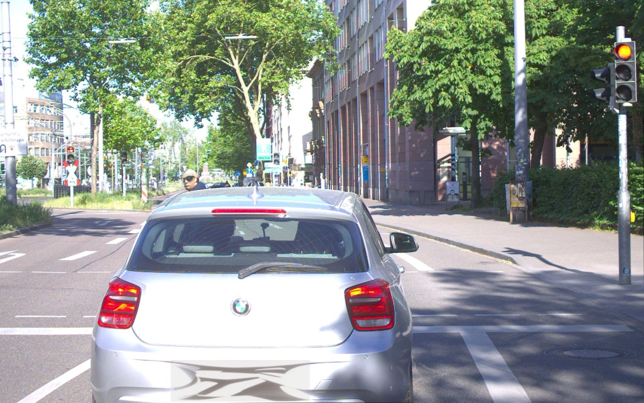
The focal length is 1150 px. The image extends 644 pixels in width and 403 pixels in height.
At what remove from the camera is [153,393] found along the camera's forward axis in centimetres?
573

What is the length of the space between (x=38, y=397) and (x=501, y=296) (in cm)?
828

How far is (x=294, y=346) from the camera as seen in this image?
616 centimetres

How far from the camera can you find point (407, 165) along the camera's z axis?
6332 cm

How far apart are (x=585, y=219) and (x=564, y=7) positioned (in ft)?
29.1

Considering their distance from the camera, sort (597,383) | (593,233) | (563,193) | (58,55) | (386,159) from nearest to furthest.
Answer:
(597,383)
(593,233)
(563,193)
(58,55)
(386,159)

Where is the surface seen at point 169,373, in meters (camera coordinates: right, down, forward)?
(-0.81, 0.94, 6.16)

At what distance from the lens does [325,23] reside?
252 ft

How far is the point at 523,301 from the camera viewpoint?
46.7ft

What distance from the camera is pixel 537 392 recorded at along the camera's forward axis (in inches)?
315

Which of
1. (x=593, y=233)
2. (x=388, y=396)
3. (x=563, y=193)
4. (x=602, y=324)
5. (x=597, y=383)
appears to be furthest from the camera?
(x=563, y=193)

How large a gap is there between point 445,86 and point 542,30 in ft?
11.9

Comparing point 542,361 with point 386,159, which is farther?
point 386,159

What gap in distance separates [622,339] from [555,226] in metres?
21.1

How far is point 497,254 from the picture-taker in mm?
22841

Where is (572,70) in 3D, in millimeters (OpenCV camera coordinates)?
(7903, -3942, 35976)

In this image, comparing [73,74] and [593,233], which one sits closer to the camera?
[593,233]

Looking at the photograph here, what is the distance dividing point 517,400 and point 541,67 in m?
30.0

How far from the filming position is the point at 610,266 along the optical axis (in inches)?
747

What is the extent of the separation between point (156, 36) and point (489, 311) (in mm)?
51833

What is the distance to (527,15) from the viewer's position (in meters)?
34.2

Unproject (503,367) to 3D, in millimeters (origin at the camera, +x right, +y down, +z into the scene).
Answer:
(1457, 1340, 9101)

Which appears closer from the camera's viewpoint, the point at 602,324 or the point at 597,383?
the point at 597,383
